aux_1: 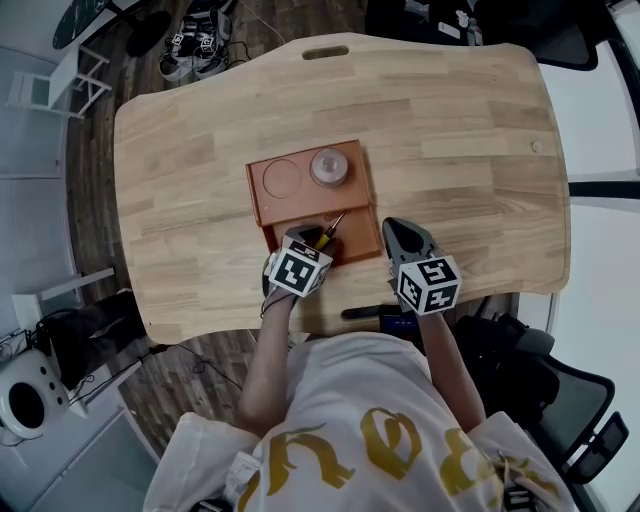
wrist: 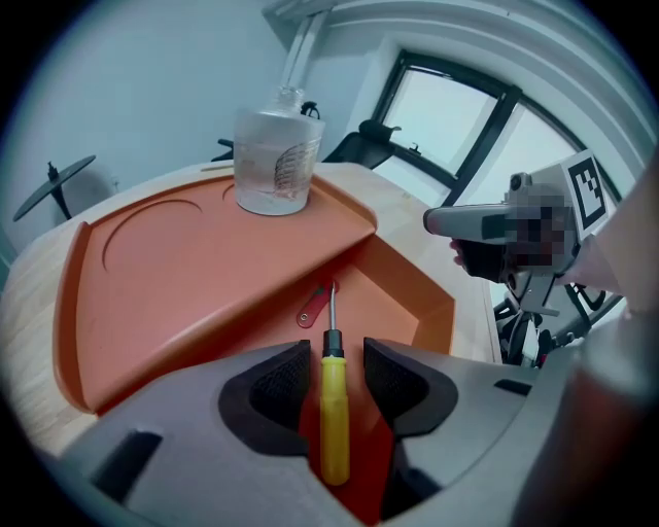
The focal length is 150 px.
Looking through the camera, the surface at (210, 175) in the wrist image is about 10.4 in away.
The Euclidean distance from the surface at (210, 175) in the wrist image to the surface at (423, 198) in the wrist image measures 54.2 in.
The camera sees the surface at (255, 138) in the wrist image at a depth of 2.9 in.
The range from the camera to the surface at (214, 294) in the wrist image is 2.5 in.
